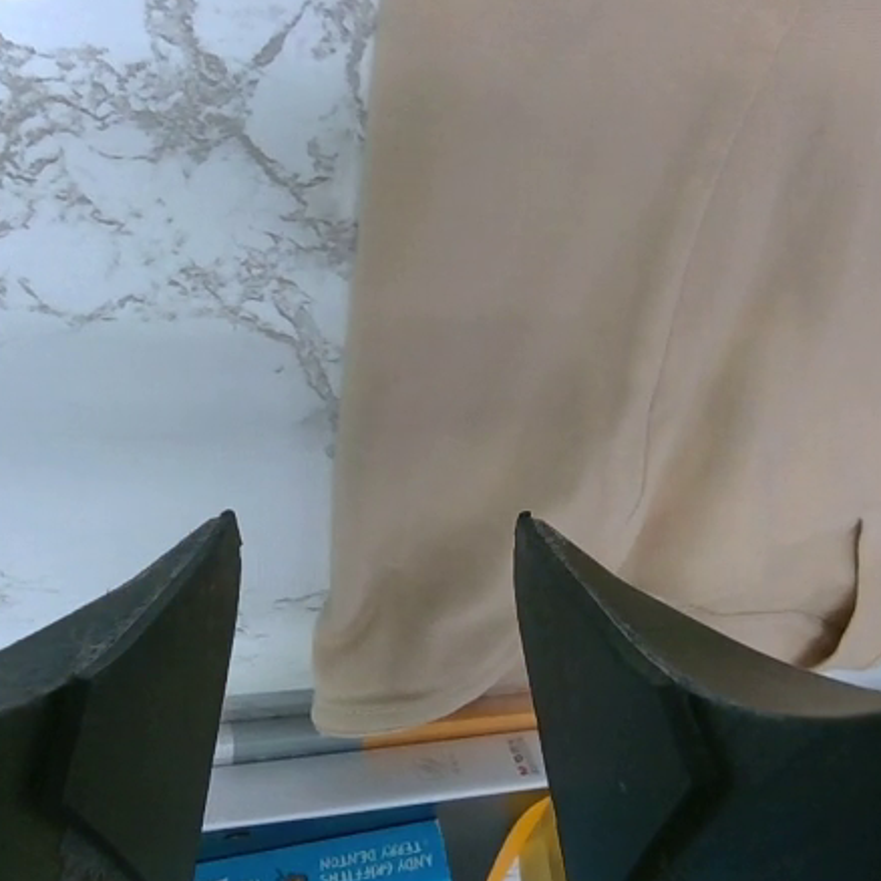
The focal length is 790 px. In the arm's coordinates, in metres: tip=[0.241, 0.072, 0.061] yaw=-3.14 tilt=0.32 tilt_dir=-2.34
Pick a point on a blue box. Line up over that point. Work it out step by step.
Blue box: at (328, 875)
Where the gripper would land: (325, 391)
Offset right in the picture ≈ -0.012 m
Offset up in the picture ≈ -0.182 m
Picture right, in the arm's axes = (cos(yaw), sin(yaw)) = (cos(-3.14), sin(-3.14)) = (-1.000, -0.002)
Picture up, in the arm's axes = (-sin(yaw), cos(yaw)) = (0.002, -1.000)
Move = offset right * picture right + offset up * picture up = -0.012 * (-1.000, -0.002) + (-0.182) * (0.002, -1.000) = (0.012, 0.182) m
Target = tip + move = (0.241, 0.072) + (0.012, 0.182) = (0.253, 0.254) m
Length of the move = sqrt(0.012^2 + 0.182^2) = 0.182 m
Lined up before moving (within 0.02 m)? 0.182 >= 0.02, so no
